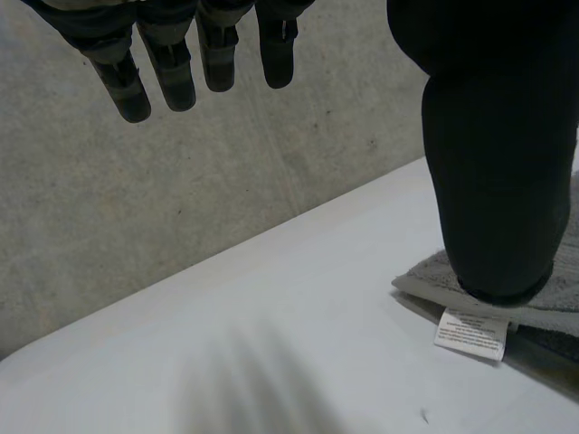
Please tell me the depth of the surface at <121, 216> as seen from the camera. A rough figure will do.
603mm
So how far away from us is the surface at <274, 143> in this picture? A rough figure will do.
685mm
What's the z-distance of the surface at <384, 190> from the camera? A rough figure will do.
672mm
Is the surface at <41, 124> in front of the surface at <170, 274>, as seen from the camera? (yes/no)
Yes
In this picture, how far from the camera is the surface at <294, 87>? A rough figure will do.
685mm
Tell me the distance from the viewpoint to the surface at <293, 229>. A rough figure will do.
649mm
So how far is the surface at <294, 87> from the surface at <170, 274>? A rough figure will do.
423mm
